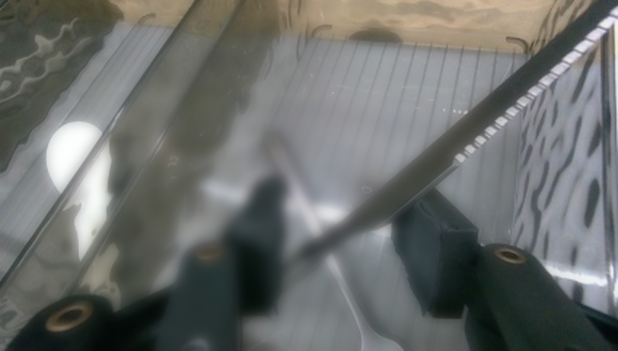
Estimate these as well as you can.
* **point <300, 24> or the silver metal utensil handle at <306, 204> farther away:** point <300, 24>
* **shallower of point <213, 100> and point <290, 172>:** point <213, 100>
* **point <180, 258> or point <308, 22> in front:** point <180, 258>
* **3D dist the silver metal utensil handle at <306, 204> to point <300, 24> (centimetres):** 14
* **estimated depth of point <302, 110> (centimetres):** 22
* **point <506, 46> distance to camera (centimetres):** 20
